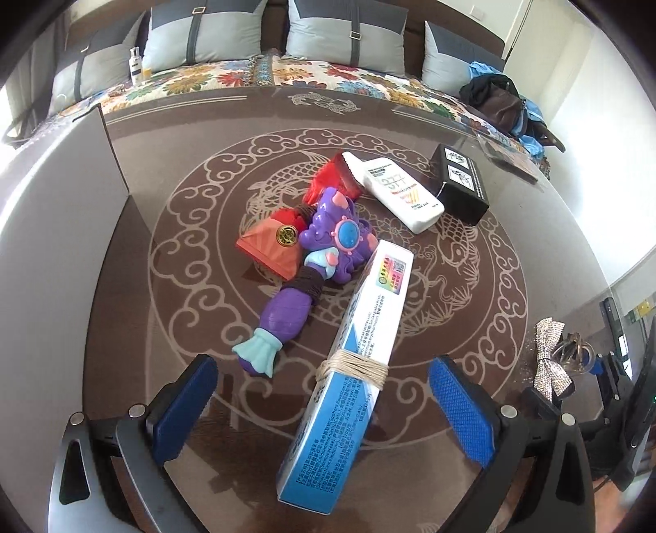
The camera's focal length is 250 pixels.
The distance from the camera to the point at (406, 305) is 17.2 cm.
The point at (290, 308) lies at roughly 13.0 cm from the camera.
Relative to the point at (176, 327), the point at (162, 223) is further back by 3.5 cm.
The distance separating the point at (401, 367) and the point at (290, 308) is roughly 8.0 cm.
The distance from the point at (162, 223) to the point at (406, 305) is 19.9 cm.
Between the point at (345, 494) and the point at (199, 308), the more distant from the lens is the point at (199, 308).
